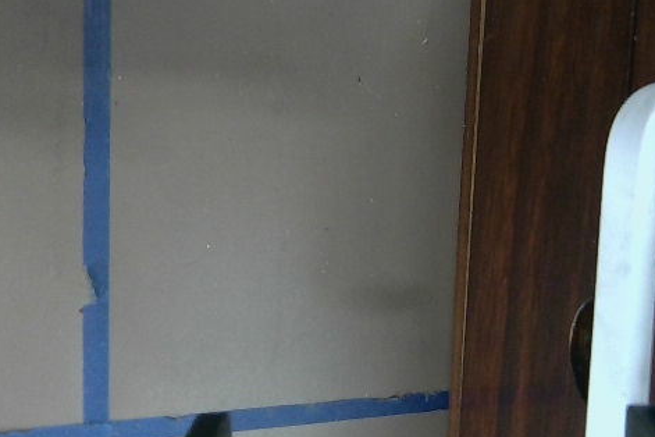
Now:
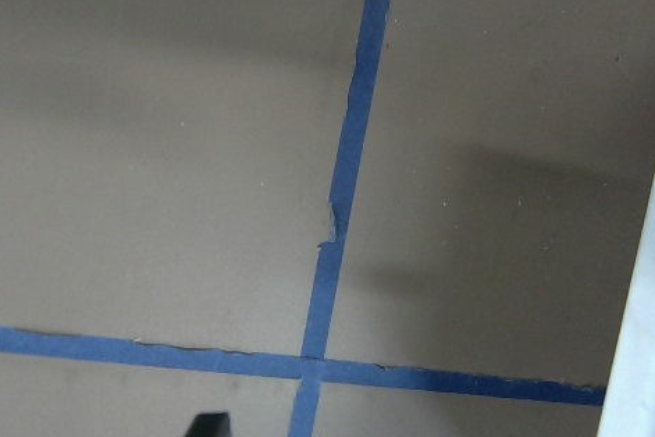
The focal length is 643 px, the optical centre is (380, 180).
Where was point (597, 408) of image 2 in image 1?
[409, 416]
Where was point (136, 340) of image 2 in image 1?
out of view
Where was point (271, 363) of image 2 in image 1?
[53, 436]
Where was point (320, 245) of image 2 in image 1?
[82, 310]
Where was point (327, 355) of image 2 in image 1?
[112, 417]
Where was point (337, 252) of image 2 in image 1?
[102, 313]
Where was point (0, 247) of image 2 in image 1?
out of view
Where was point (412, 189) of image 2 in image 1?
[171, 238]
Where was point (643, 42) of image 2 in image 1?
[382, 60]
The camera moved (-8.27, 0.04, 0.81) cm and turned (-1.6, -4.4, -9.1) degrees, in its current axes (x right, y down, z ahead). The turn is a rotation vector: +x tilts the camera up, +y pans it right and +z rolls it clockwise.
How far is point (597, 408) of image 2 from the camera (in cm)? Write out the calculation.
Match in image 1: (409, 416)
Lens distortion: small
Corrected for the turn = (409, 416) rotated by (1.6, 4.4, 9.1) degrees = (422, 402)
Disparity in x = 422 - 597 = -175 px
Pixels from centre = 422 - 380 = 42 px
Depth = (focal length · move right - pixels from centre · move ahead) / disparity = (643 · (-8.27) - 42 · 0.81) / (-175) = (-5317.61 - 34.02) / (-175) = -5351.63 / (-175) = 30.6 cm
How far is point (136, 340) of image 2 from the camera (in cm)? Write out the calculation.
Match in image 1: out of view, so can't triangulate
Estimated depth ≈ 25.3 cm
